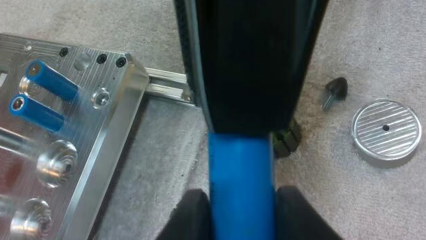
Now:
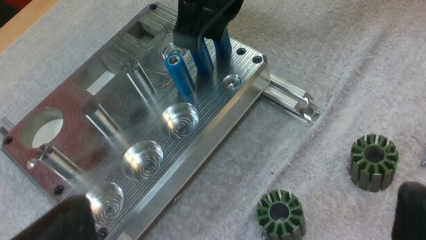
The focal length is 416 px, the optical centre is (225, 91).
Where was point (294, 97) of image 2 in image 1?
[179, 84]
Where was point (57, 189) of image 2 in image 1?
out of view
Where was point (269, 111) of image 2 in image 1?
[162, 108]
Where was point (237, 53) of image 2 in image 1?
[98, 61]
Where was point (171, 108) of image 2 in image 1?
[45, 152]
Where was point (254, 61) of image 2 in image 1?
[118, 65]
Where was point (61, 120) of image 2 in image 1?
out of view
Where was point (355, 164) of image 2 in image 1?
hidden
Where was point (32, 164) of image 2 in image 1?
out of view
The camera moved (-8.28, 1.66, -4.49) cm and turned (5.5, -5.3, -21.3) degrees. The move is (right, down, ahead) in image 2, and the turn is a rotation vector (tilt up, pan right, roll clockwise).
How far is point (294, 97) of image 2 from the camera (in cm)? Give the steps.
In image 1: (179, 84)
Lens distortion: small
With the camera's turn undone = (179, 84) rotated by (-5.5, 5.3, 21.3) degrees = (215, 114)
Shift in x = 215 - 294 = -79 px
Pixels from centre = 215 - 225 = -10 px
Depth = (focal length * move right - pixels from centre * move ahead) / shift = (416 * (-8.28) - (-10) * (-4.49)) / (-79) = (-3444.48 - 44.9) / (-79) = -3489.38 / (-79) = 44.2 cm
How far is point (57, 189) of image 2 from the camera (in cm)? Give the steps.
In image 1: out of view, so can't triangulate
Depth: about 38.9 cm
